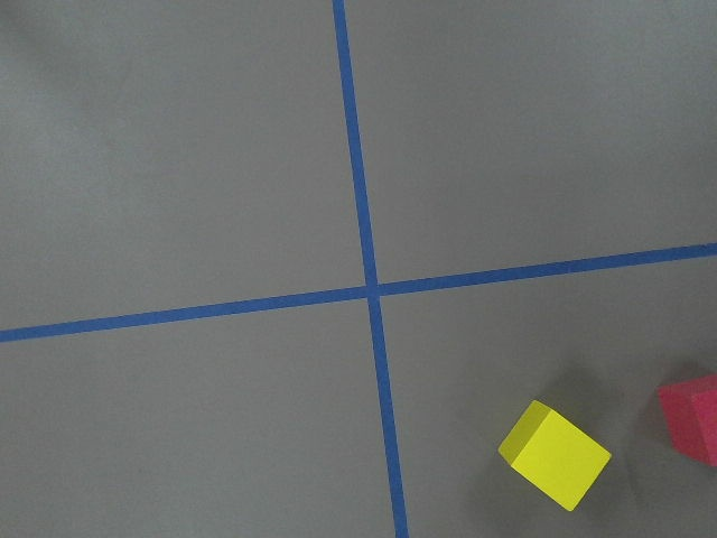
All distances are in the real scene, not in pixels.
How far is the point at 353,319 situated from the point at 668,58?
343mm

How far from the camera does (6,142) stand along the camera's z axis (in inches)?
18.36

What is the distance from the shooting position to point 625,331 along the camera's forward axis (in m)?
0.414

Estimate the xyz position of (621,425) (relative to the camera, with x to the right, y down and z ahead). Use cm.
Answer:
(20.6, 12.1, 40.6)

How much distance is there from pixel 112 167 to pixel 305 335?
226 mm

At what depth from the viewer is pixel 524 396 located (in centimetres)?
41.4

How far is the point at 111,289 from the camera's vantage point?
1.463ft

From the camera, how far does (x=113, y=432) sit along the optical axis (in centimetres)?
43.3

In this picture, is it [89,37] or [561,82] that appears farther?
[89,37]

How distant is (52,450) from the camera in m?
0.435

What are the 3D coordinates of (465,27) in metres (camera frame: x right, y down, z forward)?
(0.092, -0.211, 0.449)

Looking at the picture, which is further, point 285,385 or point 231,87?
point 231,87

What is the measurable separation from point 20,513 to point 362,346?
0.319 metres

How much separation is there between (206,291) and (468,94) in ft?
0.914

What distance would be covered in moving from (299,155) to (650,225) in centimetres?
29.5

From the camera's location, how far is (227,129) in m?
0.454

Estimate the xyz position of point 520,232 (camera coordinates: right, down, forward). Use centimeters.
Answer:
(13.3, -3.2, 42.8)

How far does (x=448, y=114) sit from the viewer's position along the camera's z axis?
0.442m

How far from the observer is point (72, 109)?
0.465 m

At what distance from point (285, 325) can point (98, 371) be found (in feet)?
0.538

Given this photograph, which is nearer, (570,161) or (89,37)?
(570,161)
